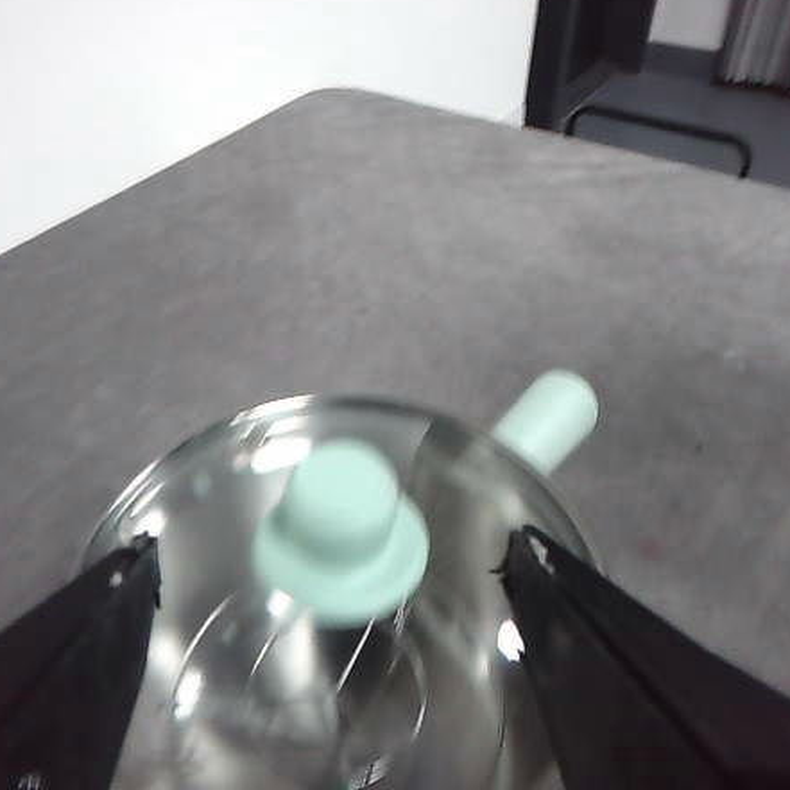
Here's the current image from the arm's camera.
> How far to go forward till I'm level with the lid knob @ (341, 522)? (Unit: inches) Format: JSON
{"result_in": 3}
